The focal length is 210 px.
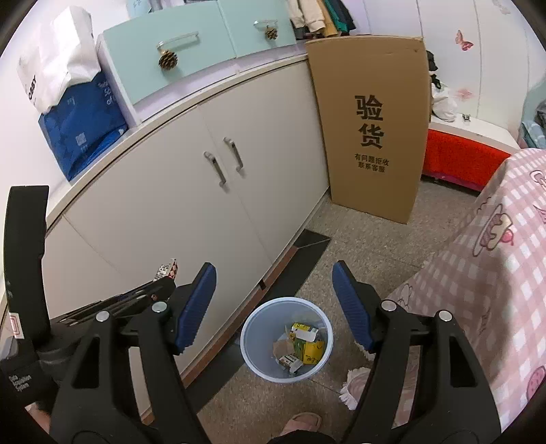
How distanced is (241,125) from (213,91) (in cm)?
13.1

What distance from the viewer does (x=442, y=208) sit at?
864mm

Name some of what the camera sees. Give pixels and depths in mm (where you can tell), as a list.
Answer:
- pink slipper [302, 422]
- tall cardboard sheet [372, 130]: 694 mm
- pink checked cloth [495, 273]
- red box [457, 157]
- speckled floor [375, 246]: 854 mm
- cream cupboard [171, 205]: 434 mm

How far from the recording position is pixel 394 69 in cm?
47.6

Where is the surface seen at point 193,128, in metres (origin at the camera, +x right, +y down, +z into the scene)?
(-0.183, -0.184, 0.424)

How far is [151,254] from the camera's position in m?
0.416

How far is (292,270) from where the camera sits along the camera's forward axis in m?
0.891

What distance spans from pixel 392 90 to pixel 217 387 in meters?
1.240

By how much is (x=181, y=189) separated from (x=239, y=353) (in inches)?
25.51

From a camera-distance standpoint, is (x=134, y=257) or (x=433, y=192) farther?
(x=433, y=192)

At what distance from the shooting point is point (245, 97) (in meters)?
0.511

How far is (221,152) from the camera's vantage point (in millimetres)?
510

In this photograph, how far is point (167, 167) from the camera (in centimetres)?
40.3

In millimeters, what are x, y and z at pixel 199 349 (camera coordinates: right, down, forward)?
(-279, 514, 616)

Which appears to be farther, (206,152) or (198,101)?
(206,152)

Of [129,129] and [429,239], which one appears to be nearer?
[129,129]

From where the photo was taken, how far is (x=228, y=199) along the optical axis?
571 mm

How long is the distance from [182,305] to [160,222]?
412mm
